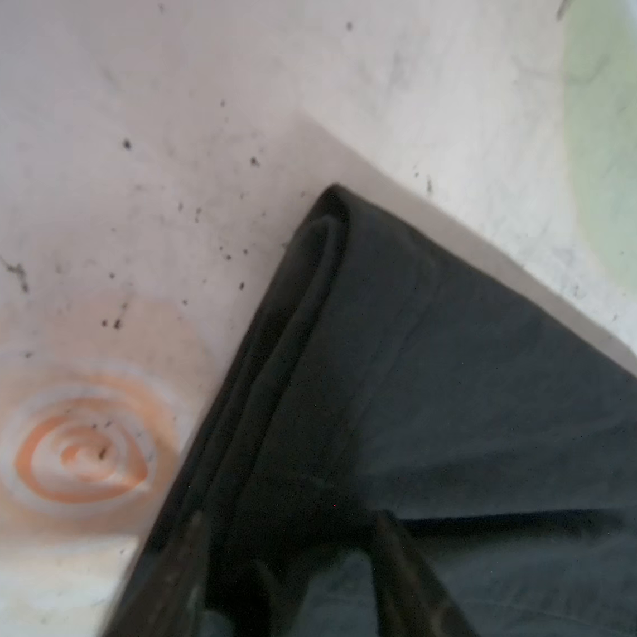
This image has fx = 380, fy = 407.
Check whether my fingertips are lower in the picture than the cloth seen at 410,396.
Yes.
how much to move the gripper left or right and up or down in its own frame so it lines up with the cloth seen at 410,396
Right 0.033 meters; up 0.027 meters.
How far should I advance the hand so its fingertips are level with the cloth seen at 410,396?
About 0.019 meters.
